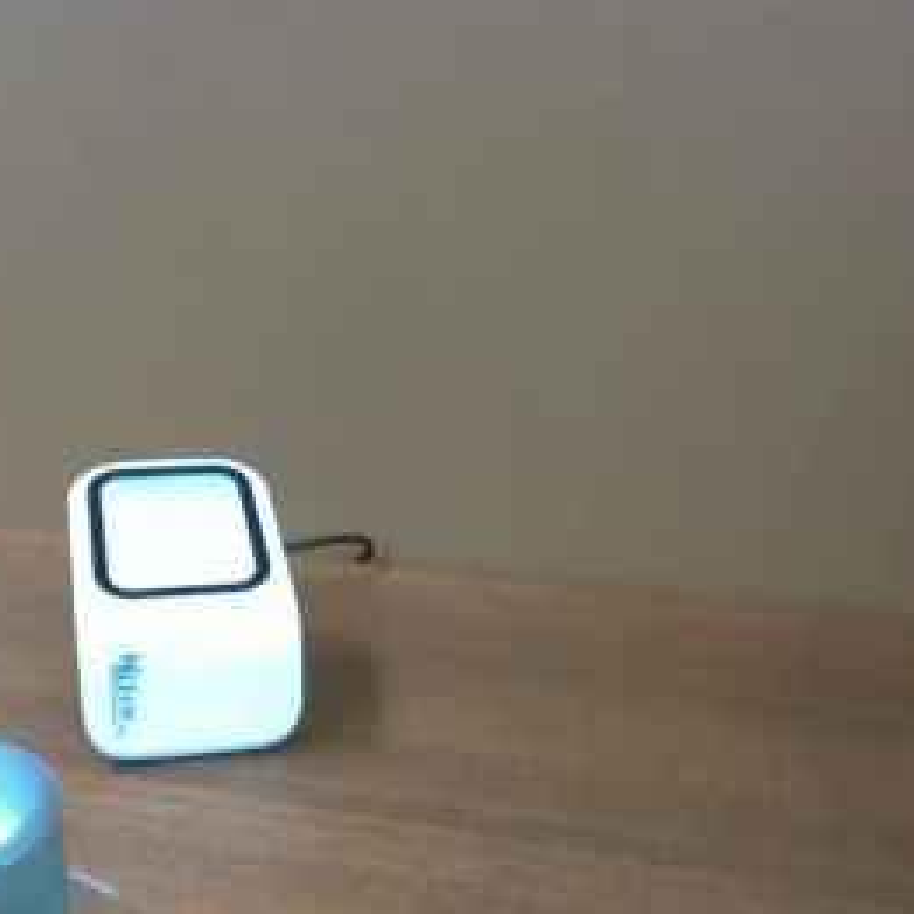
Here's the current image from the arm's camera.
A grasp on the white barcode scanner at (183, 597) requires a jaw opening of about 9.0 centimetres.
